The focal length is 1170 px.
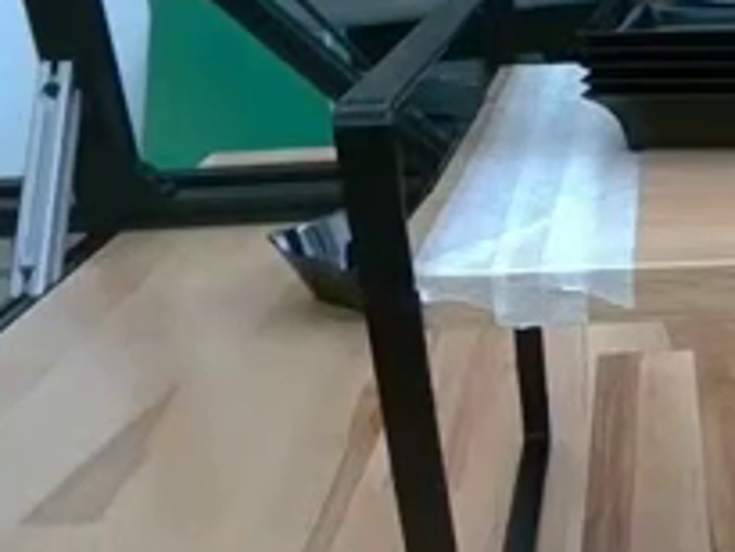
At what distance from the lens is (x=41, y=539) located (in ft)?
1.497

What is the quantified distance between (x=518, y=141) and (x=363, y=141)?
3.75 inches

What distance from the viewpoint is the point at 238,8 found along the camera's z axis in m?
0.749

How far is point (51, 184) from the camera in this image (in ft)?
2.462

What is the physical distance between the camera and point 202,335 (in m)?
0.623

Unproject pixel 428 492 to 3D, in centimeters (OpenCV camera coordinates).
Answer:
(1.3, 4.7, 25.0)

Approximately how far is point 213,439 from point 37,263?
0.261m

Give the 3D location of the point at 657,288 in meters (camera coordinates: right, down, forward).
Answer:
(0.055, 0.002, 0.219)

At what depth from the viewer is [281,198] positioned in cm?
78.5

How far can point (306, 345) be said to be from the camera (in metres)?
0.593

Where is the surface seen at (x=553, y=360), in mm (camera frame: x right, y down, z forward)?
(86, 38, 532)

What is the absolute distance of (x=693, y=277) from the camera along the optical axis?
8.54 inches

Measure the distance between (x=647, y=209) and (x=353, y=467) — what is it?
0.247 meters

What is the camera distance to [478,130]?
32.5 centimetres

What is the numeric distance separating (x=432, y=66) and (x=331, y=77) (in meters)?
0.496

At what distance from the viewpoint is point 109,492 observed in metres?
0.481

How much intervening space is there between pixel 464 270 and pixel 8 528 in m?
0.299
